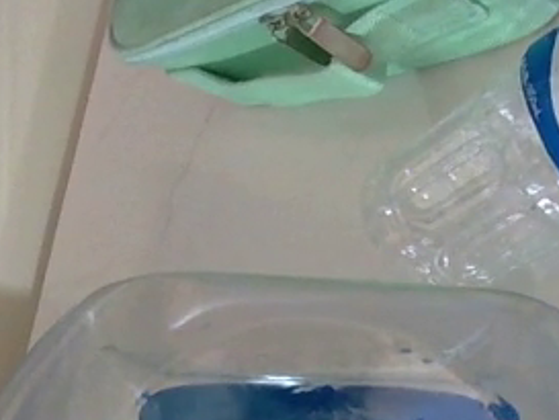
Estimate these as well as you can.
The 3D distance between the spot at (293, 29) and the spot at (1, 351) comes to 489 mm.
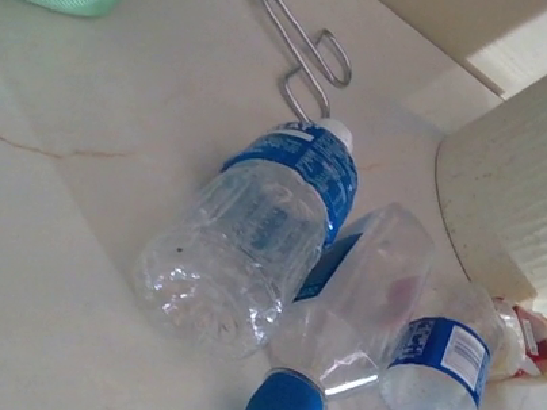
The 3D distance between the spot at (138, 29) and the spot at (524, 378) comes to 339 mm.
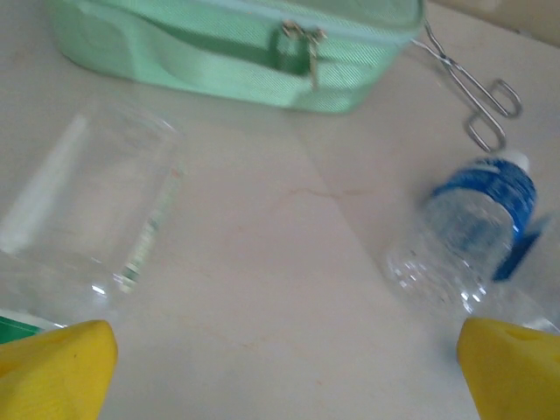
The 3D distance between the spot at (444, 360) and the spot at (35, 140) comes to 311 mm.
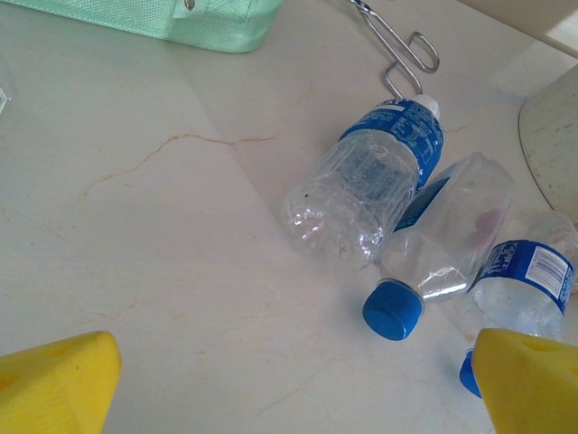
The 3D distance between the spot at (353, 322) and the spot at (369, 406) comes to 49 mm.
